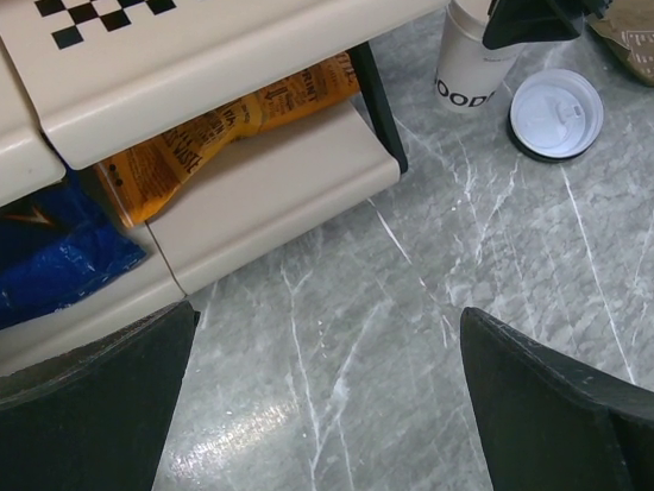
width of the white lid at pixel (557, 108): 9.2cm.
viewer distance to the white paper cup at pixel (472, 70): 43.8cm.
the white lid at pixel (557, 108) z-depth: 48.2cm.
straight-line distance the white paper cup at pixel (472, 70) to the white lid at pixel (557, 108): 11.2cm.
